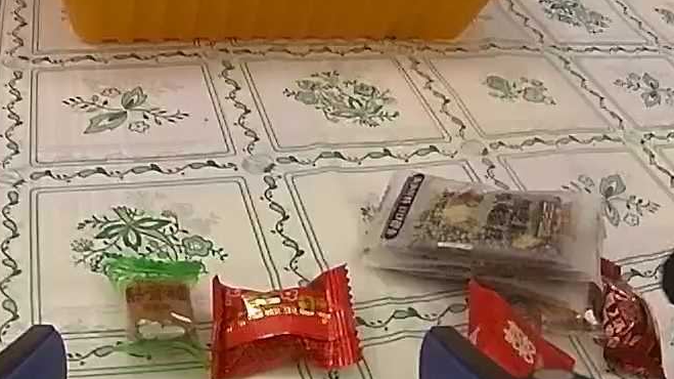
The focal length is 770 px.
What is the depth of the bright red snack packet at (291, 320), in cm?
23.6
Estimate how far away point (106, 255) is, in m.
0.265
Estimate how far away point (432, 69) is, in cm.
38.9
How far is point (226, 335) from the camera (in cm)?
22.6
